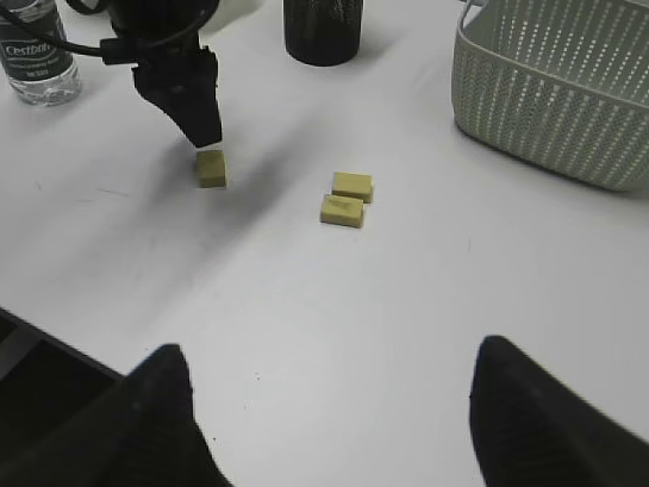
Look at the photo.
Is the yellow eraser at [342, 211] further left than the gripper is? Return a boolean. false
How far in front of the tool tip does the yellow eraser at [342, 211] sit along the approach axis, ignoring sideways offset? 32.0 cm
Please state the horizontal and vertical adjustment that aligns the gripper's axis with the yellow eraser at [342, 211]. 1.1 cm to the right / 7.4 cm down
